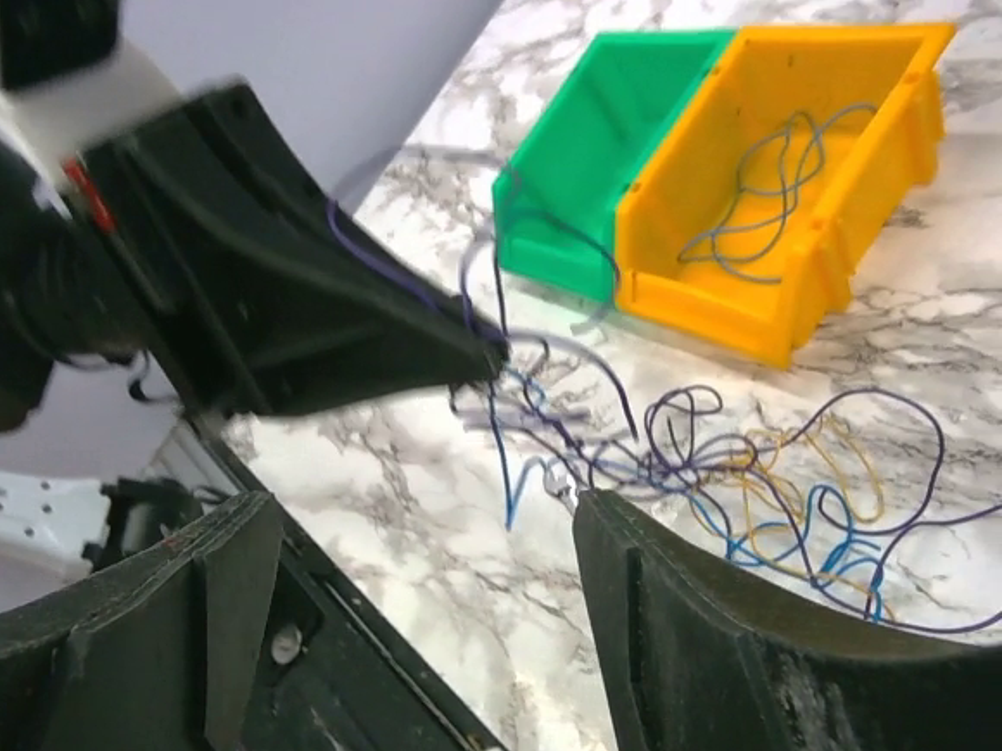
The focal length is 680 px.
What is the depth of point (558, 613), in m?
0.405
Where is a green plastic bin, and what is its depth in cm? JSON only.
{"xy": [612, 111], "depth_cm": 52.0}
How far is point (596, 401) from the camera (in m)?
0.456
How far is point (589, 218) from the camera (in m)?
0.531
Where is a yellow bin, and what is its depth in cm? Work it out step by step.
Pixel: (866, 80)
Edge pixels: (691, 103), (879, 229)
Size in pixels = √((879 − 691)² + (229 − 103)²) = 226 px
Actual size ≈ 13.0 cm
Depth = focal length × actual size / size in pixels = 680 × 13.0 / 226 = 39.1 cm
